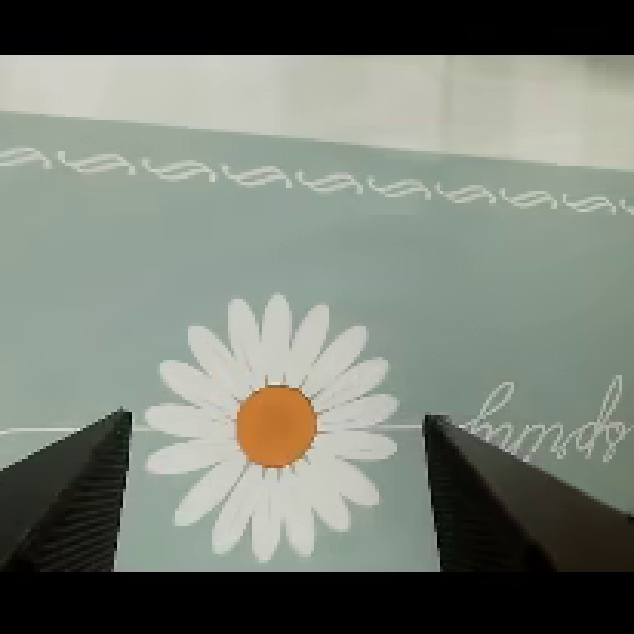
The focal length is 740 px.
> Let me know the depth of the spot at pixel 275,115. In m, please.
0.33
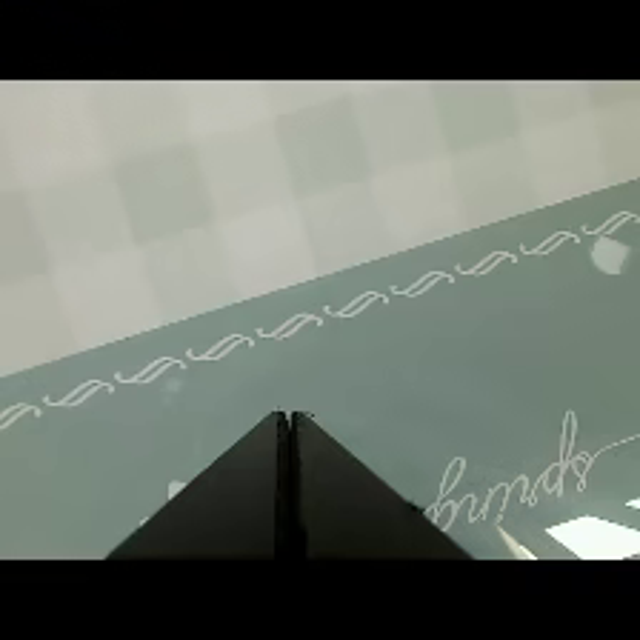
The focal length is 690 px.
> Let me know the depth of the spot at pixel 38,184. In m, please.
0.31
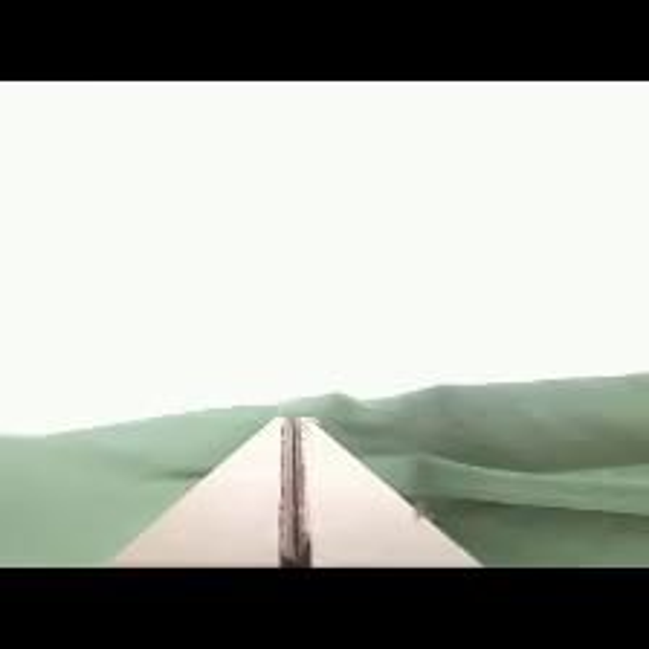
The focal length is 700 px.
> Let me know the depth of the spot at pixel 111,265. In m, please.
0.36
